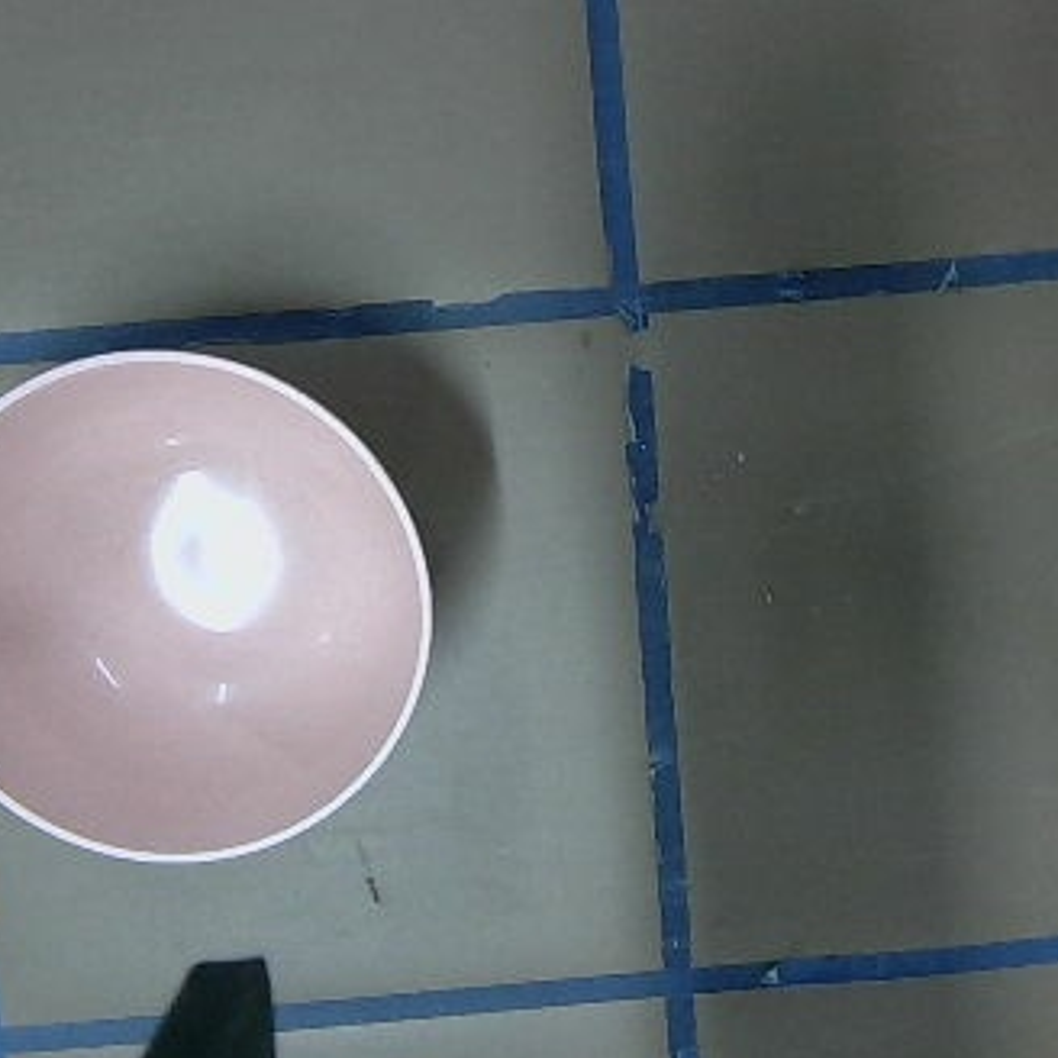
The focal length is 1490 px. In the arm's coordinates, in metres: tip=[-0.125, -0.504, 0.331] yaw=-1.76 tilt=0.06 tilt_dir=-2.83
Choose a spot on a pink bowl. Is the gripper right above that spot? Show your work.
Pink bowl: at (166, 572)
Where the gripper would land: (611, 472)
Offset right in the image ≈ -0.143 m
Offset up in the image ≈ -0.029 m
Image right, in the arm's axes = (cos(yaw), sin(yaw)) = (cos(-1.76), sin(-1.76)) = (-0.188, -0.982)
Image up, in the arm's axes = (-sin(yaw), cos(yaw)) = (0.982, -0.188)
Move = offset right × image right + offset up × image up = -0.143 × (-0.188, -0.982) + (-0.029) × (0.982, -0.188) = (-0.002, 0.146) m
Goal = tip + move = (-0.125, -0.504) + (-0.002, 0.146) = (-0.127, -0.358) m
Length of the move = √((-0.002)² + 0.146²) = 0.146 m
Lined up (within 0.02 m)? 0.146 ≥ 0.02, so no
